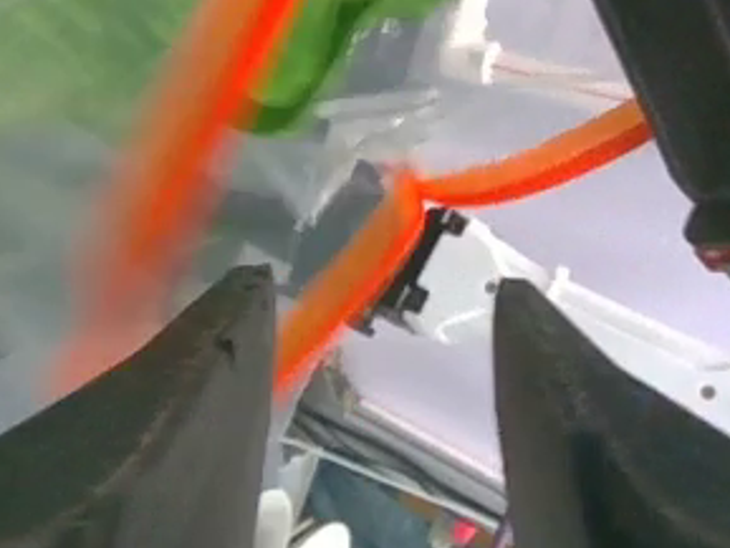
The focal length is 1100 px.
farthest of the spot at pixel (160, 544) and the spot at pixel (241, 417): the spot at pixel (241, 417)
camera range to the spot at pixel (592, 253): 0.878m
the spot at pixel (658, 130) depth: 0.224m
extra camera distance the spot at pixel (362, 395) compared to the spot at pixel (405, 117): 0.131m
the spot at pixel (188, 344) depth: 0.112m
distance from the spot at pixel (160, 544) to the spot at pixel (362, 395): 0.924m
